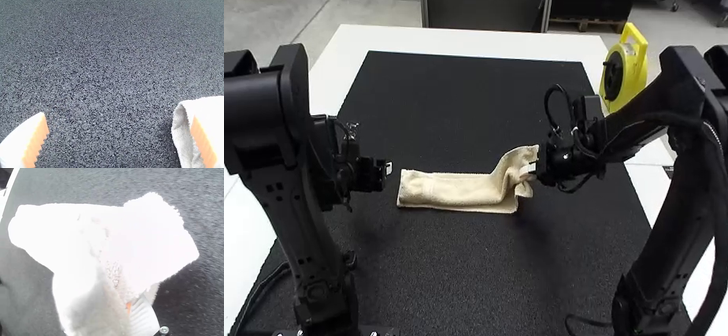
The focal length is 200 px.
1. What depth does the camera see the spot at pixel (201, 264) at? Use a full sentence.
Looking through the camera, the spot at pixel (201, 264) is about 148 mm away.
2. closer to camera: the spot at pixel (73, 190) or the spot at pixel (154, 301)? Use a full sentence.
Comparing the spot at pixel (73, 190) with the spot at pixel (154, 301), the nearer to the camera is the spot at pixel (154, 301).
3. How far do you reckon the spot at pixel (154, 301) is from the spot at pixel (201, 264)? Use a full sentence.
The vector from the spot at pixel (154, 301) to the spot at pixel (201, 264) has a length of 54 mm.
4. Measured from the camera, is the spot at pixel (164, 178) farther than the spot at pixel (62, 329)?
No
